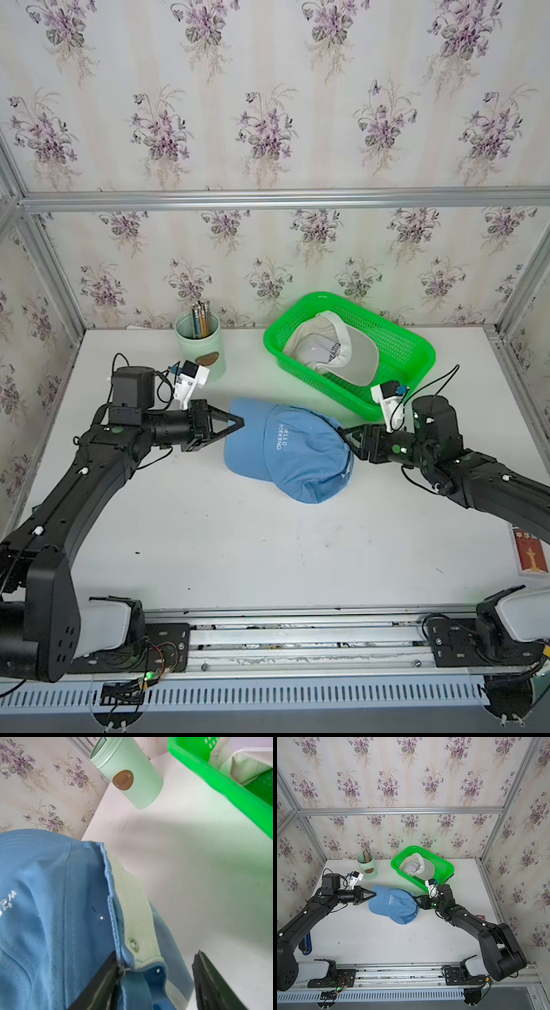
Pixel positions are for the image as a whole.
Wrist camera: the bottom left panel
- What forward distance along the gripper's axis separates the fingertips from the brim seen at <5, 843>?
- 4.4 inches
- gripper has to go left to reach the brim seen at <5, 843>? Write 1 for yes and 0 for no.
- 1
